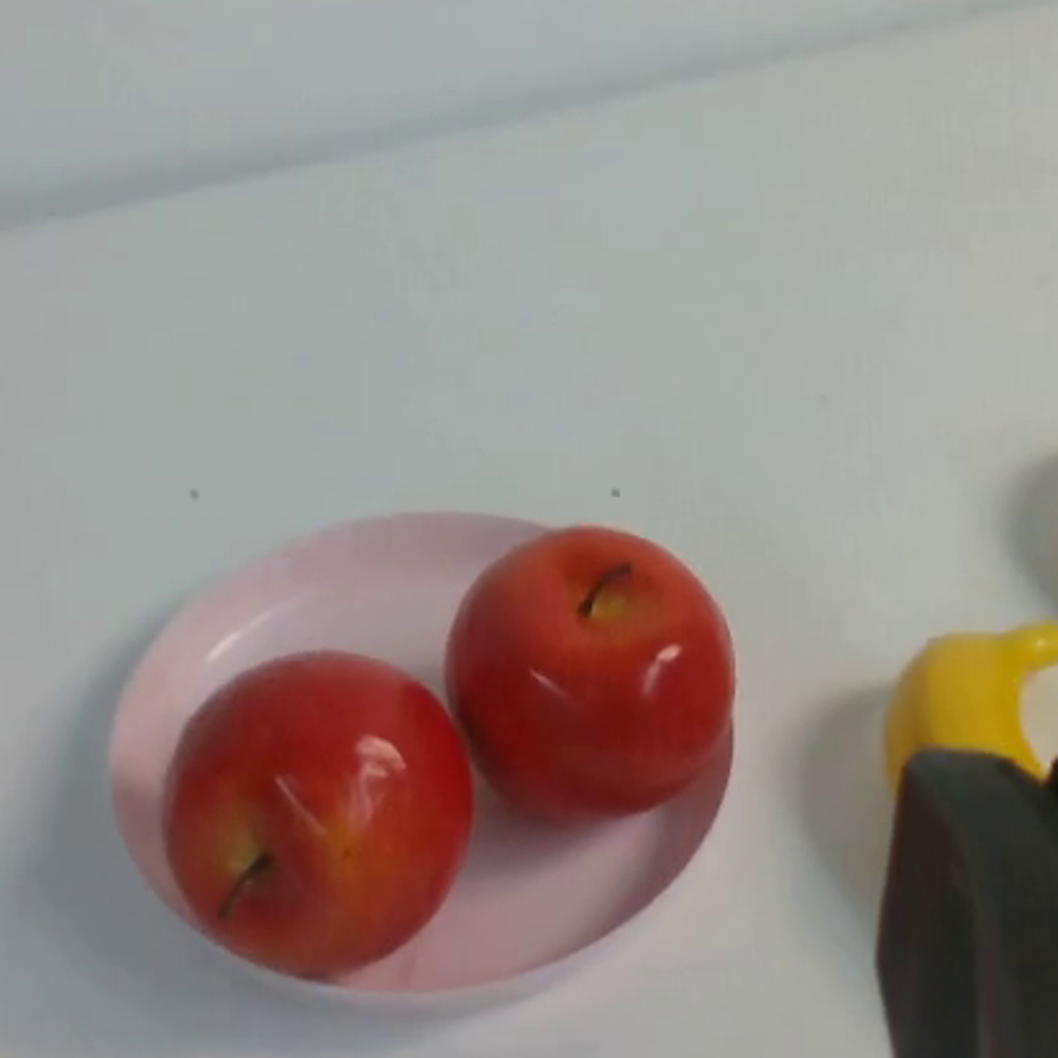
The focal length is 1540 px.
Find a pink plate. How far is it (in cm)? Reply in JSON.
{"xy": [370, 587], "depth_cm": 51.7}
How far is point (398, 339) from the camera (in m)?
0.626
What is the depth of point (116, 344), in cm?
63.6
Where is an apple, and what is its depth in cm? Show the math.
Position in the image: (318, 797)
Edge pixels: (265, 963), (366, 659)
Span in pixels = √((366 - 265)² + (963 - 659)²) = 320 px
Physical span ≈ 7.8 cm
Depth = focal length × physical span / span in pixels = 1540 × 7.8 / 320 = 37.5 cm
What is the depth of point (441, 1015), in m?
0.405
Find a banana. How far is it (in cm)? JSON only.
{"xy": [956, 698], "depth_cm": 41.5}
